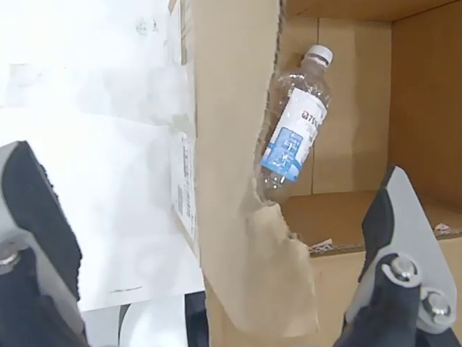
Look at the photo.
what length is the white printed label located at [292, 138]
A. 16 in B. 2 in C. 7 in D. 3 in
D. 3 in

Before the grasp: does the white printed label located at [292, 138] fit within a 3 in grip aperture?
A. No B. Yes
B. Yes

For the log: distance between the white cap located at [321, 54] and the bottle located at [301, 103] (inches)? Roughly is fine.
3 in

